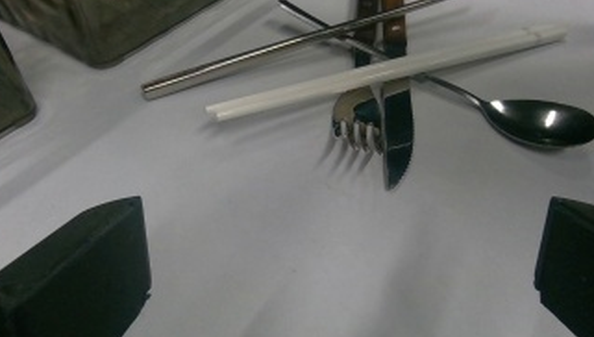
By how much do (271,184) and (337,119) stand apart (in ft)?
0.164

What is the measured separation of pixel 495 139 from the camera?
0.662ft

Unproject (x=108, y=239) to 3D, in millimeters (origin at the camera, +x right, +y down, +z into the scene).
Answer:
(-34, 13, 73)

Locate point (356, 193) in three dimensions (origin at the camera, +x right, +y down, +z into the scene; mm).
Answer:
(26, 11, 173)

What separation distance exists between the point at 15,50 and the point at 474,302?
0.253 m

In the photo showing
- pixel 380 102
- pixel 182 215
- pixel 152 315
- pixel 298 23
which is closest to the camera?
pixel 152 315

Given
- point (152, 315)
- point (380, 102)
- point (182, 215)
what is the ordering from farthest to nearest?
1. point (380, 102)
2. point (182, 215)
3. point (152, 315)

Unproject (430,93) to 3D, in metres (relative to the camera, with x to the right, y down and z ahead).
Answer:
(0.074, -0.041, 0.221)

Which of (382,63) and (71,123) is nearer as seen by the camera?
(71,123)

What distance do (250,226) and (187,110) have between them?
7.4 cm

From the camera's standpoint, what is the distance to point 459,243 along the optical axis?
160 millimetres

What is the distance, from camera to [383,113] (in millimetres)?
200

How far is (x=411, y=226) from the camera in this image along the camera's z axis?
0.164 meters

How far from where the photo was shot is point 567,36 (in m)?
0.274

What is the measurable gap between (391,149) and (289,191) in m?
0.052

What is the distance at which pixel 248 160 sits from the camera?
18.0 cm

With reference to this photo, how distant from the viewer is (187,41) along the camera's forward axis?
234mm

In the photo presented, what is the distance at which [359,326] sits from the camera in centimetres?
13.6

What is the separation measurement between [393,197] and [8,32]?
0.227m

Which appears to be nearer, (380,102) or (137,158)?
(137,158)

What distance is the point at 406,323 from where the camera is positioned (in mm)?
138

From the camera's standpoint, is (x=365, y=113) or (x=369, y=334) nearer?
(x=369, y=334)

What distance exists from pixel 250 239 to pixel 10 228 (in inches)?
3.52
